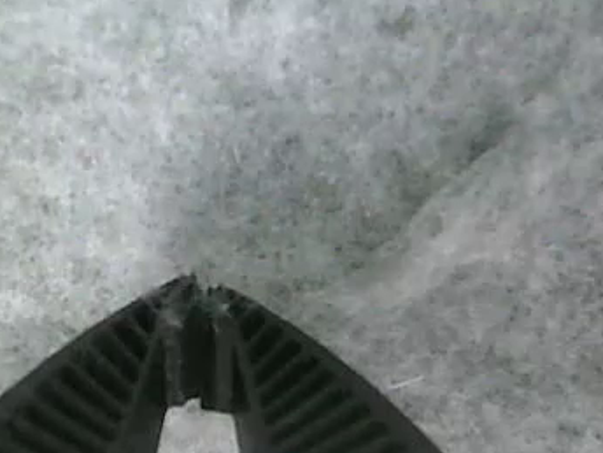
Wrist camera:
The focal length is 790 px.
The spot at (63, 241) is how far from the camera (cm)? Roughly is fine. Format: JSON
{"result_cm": 12}
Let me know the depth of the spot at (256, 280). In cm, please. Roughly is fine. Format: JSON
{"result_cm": 12}
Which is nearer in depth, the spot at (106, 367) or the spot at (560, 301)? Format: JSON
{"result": "spot at (106, 367)"}
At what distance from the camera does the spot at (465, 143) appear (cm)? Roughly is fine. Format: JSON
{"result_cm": 12}
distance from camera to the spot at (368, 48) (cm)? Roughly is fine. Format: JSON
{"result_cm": 11}
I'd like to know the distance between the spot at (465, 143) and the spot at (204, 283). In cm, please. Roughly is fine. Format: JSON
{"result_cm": 4}
